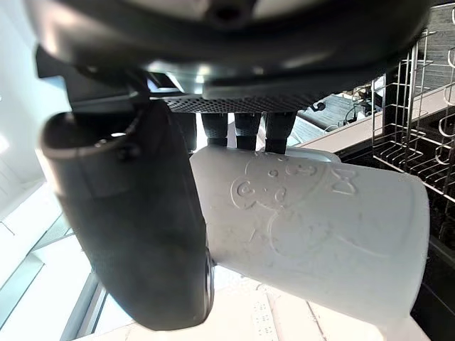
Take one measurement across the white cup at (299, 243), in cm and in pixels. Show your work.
Real span ≈ 5.4 cm
Edges: (288, 292), (320, 160)
Span in the image = sqrt((320 - 288)^2 + (292 - 160)^2) = 136 px
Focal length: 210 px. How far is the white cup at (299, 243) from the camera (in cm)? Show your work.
Depth = focal length * real span / span in the image = 210 * 5.4 / 136 = 8.3 cm
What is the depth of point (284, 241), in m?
0.080
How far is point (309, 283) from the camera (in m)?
0.077
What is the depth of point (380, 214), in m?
0.072
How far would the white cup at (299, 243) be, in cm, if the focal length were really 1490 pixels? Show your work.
Depth = focal length * real span / span in the image = 1490 * 5.4 / 136 = 59.2 cm
